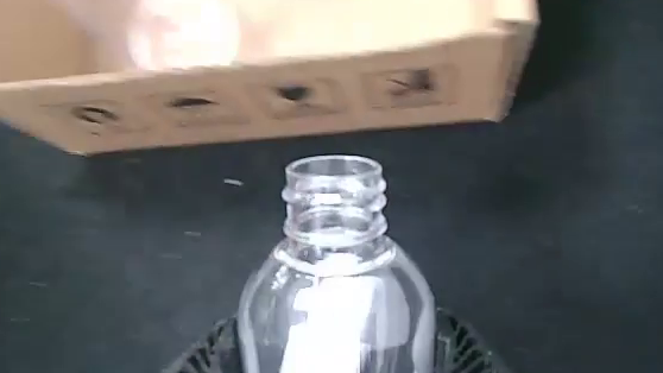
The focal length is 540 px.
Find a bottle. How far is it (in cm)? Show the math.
Position in the image: (335, 320)
Edge pixels: (242, 355), (433, 355)
Apparent span = 433 - 242 = 191 px
True span ≈ 4.1 cm
Depth = focal length * true span / apparent span = 540 * 4.1 / 191 = 11.6 cm
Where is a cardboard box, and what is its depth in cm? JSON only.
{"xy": [307, 98], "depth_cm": 15.4}
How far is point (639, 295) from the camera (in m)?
0.156
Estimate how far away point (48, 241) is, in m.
0.201
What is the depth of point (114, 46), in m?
0.203
